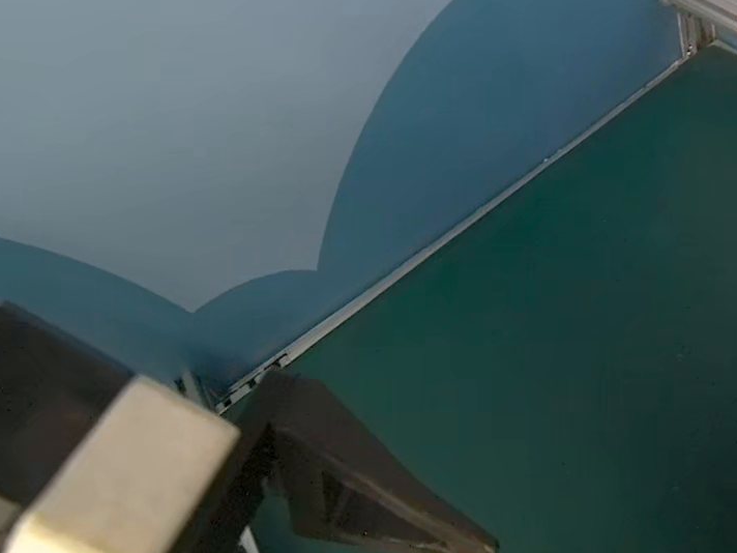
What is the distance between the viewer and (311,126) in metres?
0.77

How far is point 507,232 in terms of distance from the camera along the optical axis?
31.55 inches

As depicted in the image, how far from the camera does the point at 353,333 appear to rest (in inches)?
31.98

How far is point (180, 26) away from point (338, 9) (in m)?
0.14

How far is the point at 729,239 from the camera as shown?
0.65 metres

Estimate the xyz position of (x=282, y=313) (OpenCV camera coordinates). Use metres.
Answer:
(-0.086, 0.040, 0.872)

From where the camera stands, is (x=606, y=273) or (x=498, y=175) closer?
(x=606, y=273)

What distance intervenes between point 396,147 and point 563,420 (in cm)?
35.4

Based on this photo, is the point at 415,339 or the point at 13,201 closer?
the point at 13,201

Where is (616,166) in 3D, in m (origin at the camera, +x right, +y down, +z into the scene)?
(0.292, -0.125, 0.788)

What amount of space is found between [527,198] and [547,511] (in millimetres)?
373

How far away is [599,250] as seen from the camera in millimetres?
721

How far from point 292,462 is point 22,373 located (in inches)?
4.13

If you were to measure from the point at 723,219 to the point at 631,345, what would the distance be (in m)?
0.17

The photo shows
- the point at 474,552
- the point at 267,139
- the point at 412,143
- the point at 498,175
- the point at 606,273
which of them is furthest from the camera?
the point at 498,175

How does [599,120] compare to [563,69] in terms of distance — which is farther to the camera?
[599,120]

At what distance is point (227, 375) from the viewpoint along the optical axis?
885 mm

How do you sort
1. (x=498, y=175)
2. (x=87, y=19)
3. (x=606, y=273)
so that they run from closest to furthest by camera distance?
(x=87, y=19), (x=606, y=273), (x=498, y=175)

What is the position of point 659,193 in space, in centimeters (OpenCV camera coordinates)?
(32.4, -9.0, 73.1)

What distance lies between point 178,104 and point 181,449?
598mm

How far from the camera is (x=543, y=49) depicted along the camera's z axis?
820mm

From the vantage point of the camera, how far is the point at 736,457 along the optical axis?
0.52m

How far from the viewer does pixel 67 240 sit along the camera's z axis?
29.19 inches
